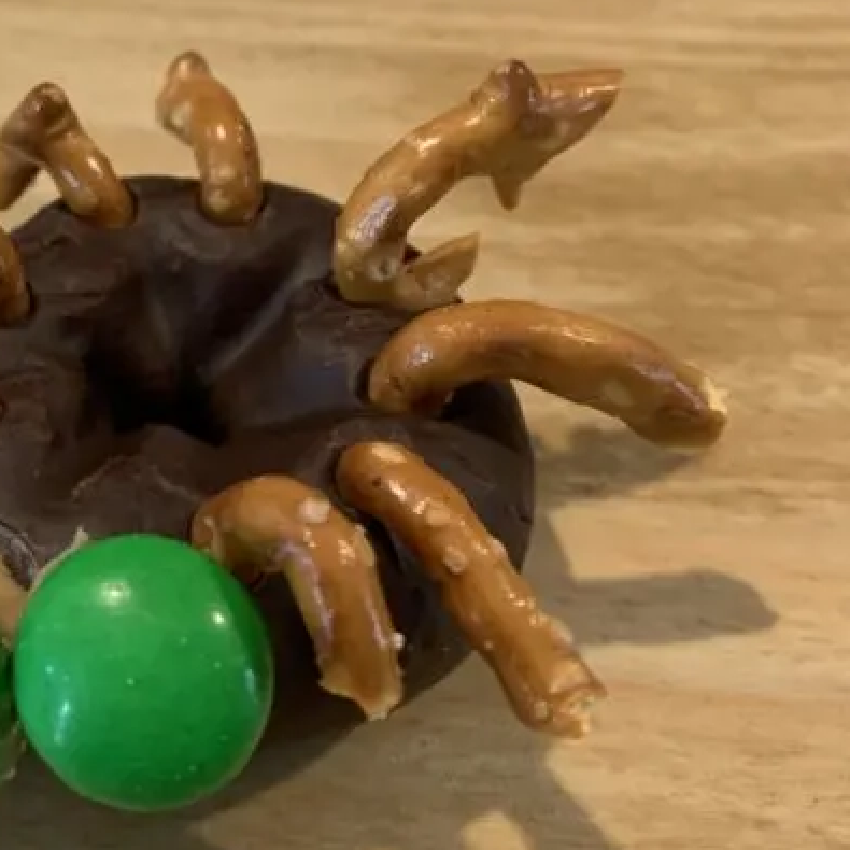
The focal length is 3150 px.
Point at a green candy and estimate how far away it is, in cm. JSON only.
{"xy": [143, 672], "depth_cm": 22.0}
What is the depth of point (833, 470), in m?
0.279
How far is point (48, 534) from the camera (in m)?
0.236
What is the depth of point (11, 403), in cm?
24.5
